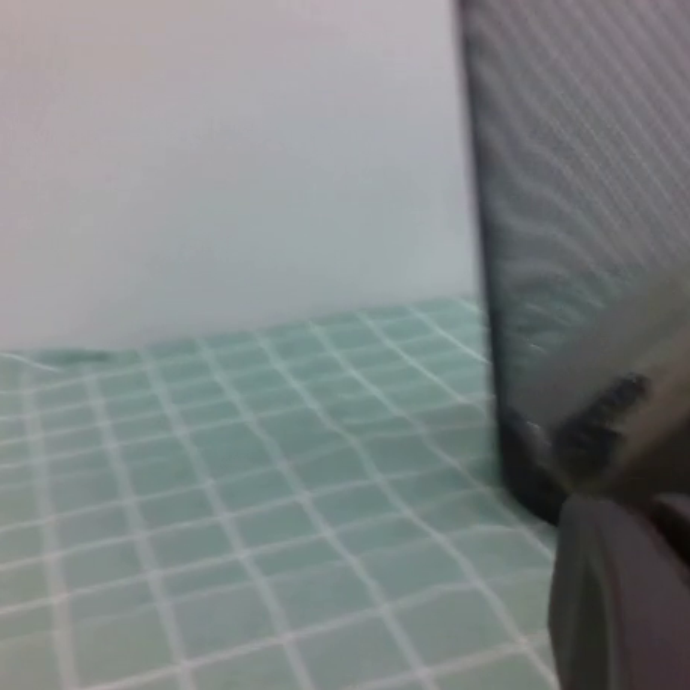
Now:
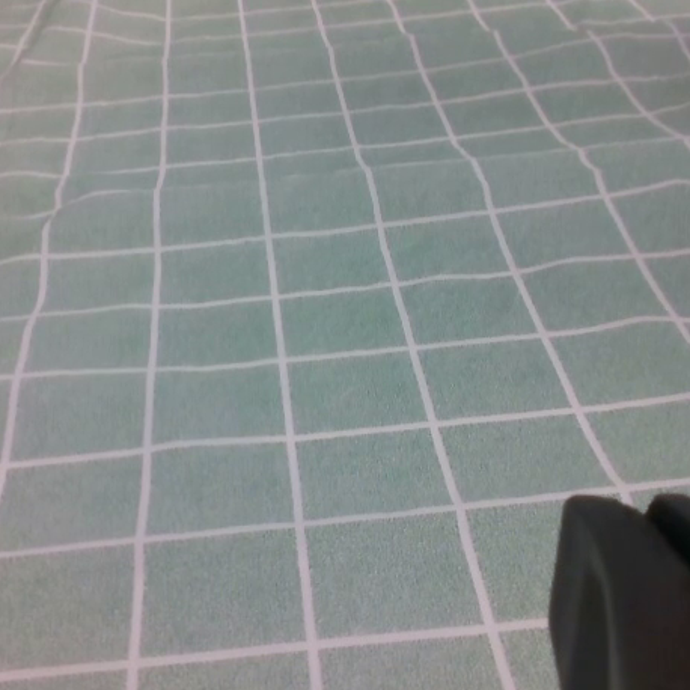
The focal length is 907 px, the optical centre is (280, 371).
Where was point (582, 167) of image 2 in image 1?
[359, 580]
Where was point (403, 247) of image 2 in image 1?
out of view
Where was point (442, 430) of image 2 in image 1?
out of view
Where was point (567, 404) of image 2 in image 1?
out of view
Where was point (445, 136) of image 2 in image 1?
[233, 553]
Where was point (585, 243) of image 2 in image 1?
[373, 664]
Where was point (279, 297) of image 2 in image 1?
out of view
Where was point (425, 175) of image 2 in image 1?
[219, 602]
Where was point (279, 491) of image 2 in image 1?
out of view
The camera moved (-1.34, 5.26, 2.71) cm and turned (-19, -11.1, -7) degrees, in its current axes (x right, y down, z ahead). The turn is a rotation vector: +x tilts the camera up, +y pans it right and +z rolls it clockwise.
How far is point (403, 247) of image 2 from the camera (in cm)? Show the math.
In image 1: out of view, so can't triangulate
Depth ≈ 36.6 cm
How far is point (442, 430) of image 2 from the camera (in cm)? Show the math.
In image 1: out of view, so can't triangulate
Depth ≈ 29.0 cm
